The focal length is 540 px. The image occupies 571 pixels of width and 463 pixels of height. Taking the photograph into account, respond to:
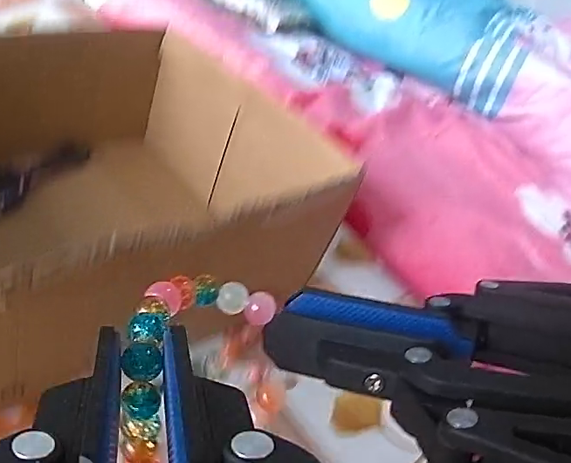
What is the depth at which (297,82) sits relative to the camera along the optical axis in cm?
58.2

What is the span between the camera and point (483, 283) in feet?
0.578

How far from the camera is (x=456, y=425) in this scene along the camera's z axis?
3.94 inches

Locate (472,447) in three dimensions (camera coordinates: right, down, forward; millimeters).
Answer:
(39, 42, 96)

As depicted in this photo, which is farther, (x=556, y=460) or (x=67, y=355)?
(x=67, y=355)

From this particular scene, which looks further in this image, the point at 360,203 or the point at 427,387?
the point at 360,203

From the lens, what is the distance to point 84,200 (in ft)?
1.216

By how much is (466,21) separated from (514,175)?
9.17 inches

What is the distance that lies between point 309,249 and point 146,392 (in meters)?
0.214

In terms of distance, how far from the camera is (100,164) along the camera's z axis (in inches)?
16.22

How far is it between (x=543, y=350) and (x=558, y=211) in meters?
0.532

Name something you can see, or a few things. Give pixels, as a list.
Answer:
- multicoloured bead bracelet (144, 360)

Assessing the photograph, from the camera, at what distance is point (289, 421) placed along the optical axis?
0.971 feet

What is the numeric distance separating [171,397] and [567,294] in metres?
0.132

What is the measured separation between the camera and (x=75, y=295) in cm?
20.3

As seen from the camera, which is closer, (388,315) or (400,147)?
(388,315)

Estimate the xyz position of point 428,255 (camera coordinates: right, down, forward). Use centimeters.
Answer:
(12.1, 2.0, 43.9)

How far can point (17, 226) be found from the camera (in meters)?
0.326
